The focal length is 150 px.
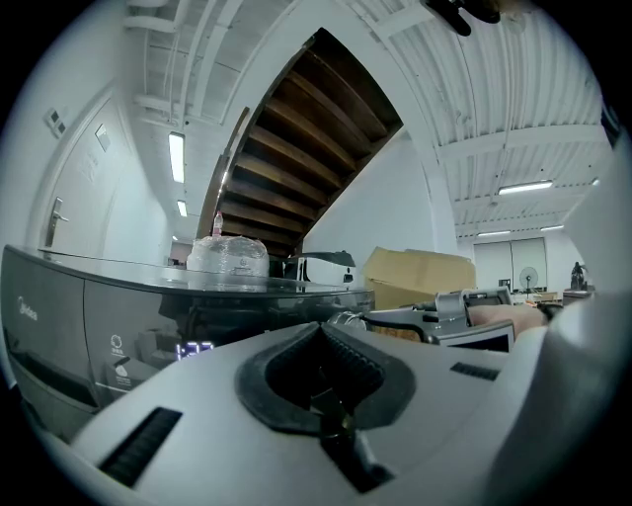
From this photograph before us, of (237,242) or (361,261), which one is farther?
(361,261)

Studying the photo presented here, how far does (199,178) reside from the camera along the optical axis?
7.298ft

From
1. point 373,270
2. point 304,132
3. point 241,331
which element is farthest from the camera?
point 304,132

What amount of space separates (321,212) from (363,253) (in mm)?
797

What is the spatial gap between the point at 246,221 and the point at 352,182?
140.6cm

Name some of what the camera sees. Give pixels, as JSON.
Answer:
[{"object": "display", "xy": [194, 350]}]

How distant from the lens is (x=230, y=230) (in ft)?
5.43

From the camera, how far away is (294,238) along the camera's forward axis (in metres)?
2.30

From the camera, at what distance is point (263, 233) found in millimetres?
1957

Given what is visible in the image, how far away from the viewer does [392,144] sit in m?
1.41

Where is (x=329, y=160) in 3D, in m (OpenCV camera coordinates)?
(0.129, -0.984, 1.475)

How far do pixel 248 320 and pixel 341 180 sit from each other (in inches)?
74.19

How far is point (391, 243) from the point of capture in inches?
53.42

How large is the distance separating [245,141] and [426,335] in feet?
4.90

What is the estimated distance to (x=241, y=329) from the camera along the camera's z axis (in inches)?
4.70

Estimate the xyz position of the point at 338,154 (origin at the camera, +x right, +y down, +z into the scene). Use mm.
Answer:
(214, -995, 1376)

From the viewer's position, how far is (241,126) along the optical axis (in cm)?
115.2

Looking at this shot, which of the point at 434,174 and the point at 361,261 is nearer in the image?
the point at 361,261
